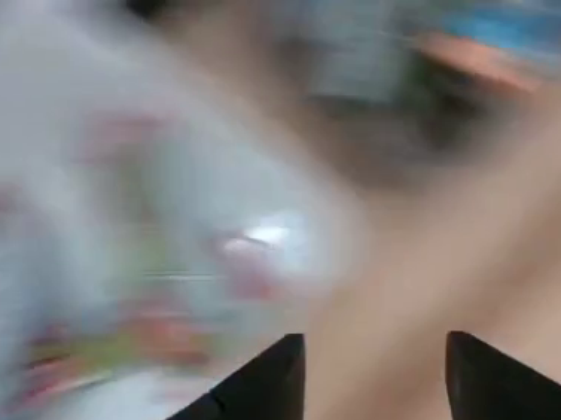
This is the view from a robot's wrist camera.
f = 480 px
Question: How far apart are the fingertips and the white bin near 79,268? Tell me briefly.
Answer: Around 17.7cm, I'd say.

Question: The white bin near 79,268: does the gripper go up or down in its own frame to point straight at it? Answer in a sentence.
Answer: You'd move down.

